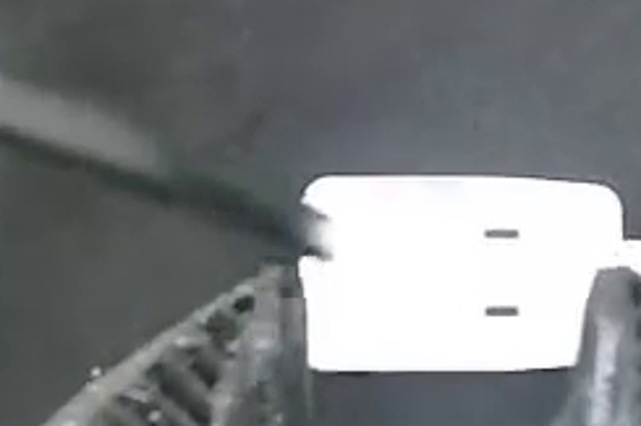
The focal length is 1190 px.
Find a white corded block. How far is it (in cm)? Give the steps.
Position in the image: (453, 275)
Edges: (482, 179), (482, 369)
Span in the image = 369 - 179 = 190 px
True span ≈ 2.7 cm
Distance = focal length * true span / span in the image = 1190 * 2.7 / 190 = 16.9 cm
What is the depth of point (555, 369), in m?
0.20
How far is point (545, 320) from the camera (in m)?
0.17
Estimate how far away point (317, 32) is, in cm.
20.4
